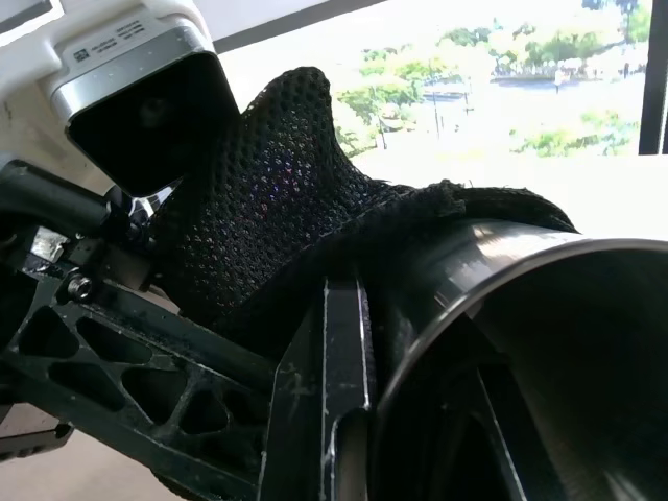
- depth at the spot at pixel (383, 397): 6 centimeters
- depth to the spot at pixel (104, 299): 8 centimeters
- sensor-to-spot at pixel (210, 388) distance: 8 centimeters
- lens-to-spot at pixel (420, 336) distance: 6 centimeters
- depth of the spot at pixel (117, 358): 8 centimeters
